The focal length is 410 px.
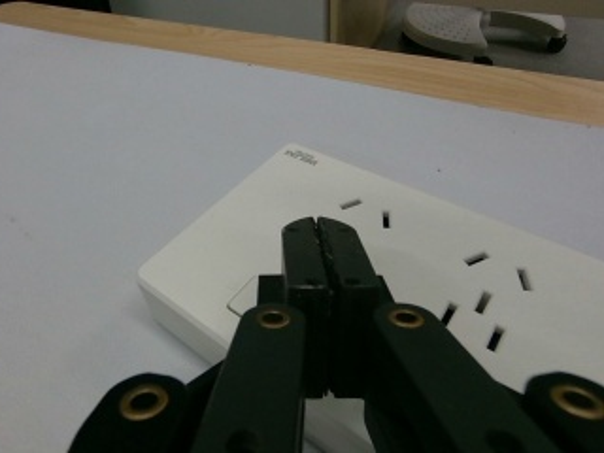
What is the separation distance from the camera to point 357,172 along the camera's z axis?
15.8 cm

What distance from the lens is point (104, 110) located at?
0.808 feet

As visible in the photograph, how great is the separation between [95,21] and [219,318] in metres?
0.42

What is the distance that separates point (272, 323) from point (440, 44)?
1.72 meters

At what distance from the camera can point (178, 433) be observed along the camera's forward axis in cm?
5.2

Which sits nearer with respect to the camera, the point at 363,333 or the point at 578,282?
the point at 363,333

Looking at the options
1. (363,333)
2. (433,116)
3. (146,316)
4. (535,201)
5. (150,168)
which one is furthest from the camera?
(433,116)

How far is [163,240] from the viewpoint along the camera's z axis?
0.559 ft

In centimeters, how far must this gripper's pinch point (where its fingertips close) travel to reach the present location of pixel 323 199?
4.0

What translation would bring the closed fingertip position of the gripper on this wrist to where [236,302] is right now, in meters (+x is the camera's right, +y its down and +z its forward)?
(-0.022, 0.016, 0.006)

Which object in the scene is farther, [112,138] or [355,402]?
[112,138]

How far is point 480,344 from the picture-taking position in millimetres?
108

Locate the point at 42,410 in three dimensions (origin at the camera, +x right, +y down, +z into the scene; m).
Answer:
(-0.081, 0.057, 0.123)

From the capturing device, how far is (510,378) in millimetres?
99

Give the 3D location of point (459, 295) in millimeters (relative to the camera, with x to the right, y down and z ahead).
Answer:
(45, 20, 119)

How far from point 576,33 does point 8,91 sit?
2.13 meters

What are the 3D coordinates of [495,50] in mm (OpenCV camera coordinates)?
(778, -712, 1687)

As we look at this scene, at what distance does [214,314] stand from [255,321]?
0.05 meters

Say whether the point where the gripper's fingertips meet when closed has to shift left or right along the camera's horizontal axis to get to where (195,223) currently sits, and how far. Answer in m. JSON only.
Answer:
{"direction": "left", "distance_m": 0.040}

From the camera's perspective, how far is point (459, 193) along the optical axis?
7.29 inches

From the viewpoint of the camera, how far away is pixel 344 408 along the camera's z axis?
0.08 metres

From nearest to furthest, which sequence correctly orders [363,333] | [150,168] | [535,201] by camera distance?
[363,333] < [535,201] < [150,168]

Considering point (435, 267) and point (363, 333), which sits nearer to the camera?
point (363, 333)

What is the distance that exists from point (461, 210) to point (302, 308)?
8.6 cm

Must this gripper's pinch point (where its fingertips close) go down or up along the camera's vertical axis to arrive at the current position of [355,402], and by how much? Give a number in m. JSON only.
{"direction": "down", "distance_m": 0.029}

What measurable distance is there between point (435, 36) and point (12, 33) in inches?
59.86

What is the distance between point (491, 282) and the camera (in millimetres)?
121
